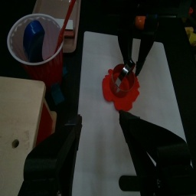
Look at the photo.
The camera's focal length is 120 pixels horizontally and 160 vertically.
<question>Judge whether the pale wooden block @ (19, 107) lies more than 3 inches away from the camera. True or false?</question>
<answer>true</answer>
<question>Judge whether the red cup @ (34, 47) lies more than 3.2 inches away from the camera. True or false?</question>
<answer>true</answer>
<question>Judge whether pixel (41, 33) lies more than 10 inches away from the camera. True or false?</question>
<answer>false</answer>
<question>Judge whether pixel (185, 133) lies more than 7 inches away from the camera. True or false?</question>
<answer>true</answer>
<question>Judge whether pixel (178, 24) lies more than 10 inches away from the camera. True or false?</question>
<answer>true</answer>
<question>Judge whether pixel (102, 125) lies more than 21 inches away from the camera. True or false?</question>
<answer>false</answer>
